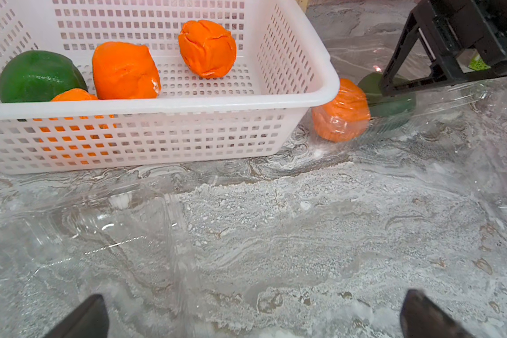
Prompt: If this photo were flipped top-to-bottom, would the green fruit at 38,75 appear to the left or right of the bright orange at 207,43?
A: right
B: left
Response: B

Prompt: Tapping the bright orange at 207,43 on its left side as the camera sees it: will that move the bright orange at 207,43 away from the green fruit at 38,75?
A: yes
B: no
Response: A

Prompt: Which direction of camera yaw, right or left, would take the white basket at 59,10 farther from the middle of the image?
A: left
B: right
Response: B

